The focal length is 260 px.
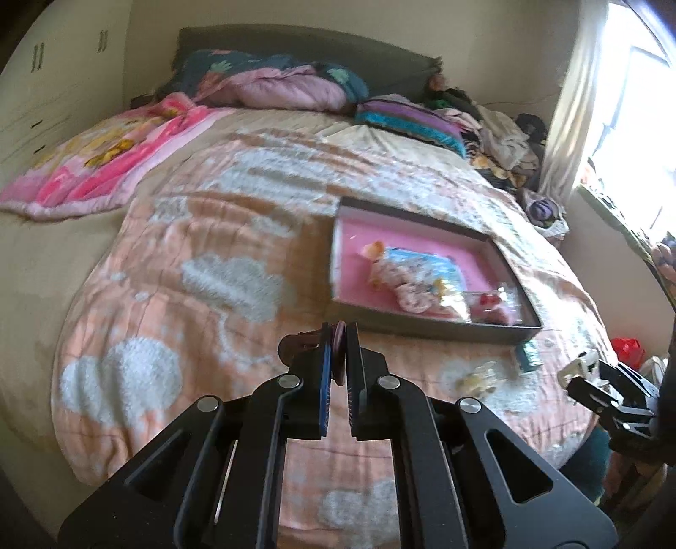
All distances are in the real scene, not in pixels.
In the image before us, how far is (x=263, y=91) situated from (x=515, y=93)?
2251 millimetres

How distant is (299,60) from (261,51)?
2.223 ft

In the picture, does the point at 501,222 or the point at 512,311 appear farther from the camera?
the point at 501,222

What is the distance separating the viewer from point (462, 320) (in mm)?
283

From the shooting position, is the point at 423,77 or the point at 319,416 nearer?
the point at 319,416

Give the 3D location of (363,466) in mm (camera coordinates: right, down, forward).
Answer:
(22, 165, 172)

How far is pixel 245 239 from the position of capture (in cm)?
32.5

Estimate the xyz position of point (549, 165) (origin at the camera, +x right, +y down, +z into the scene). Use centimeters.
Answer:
(157.6, -77.0, 133.5)

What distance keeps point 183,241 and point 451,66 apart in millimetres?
2427

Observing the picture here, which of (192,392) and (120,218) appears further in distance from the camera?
(120,218)

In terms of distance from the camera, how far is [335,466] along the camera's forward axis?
0.169m

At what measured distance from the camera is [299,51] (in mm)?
1430

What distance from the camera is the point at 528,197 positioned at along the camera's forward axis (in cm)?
134.2

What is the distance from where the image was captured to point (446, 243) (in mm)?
439

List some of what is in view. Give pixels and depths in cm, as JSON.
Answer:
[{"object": "dusty-mauve hair clip", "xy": [339, 352], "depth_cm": 10.7}, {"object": "box", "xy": [422, 221], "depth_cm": 42.9}]

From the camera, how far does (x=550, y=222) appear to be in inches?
49.09

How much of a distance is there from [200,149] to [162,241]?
0.398 meters

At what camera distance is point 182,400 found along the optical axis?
176 mm
